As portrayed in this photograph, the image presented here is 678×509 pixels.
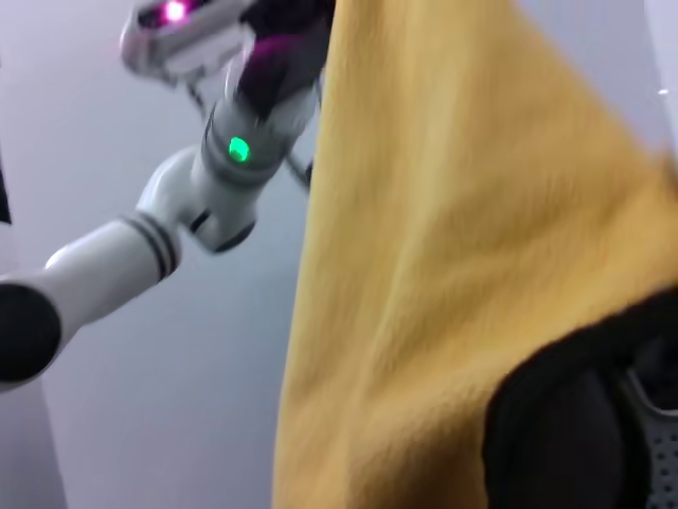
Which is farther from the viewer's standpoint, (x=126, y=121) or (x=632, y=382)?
(x=126, y=121)

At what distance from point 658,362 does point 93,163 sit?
61.4 cm

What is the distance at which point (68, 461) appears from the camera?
705mm

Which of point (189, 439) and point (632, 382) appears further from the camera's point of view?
point (189, 439)

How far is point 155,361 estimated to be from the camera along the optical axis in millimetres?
714

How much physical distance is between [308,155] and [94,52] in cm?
27.7

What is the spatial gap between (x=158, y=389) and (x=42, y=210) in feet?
0.805

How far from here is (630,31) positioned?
769 mm

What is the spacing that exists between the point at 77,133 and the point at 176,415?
342 millimetres

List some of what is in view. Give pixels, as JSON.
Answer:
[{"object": "towel", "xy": [445, 265]}]

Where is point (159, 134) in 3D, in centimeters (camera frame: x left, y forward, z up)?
(21.4, 74.1, 14.2)

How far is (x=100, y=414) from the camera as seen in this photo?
0.709 metres

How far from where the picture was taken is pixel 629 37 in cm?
76.8

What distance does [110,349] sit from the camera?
0.716m

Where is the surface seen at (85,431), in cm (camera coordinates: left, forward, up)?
(28.5, 70.8, -18.9)

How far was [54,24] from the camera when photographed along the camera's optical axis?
0.757 meters

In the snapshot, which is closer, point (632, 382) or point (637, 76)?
point (632, 382)

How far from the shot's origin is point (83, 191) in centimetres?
74.0
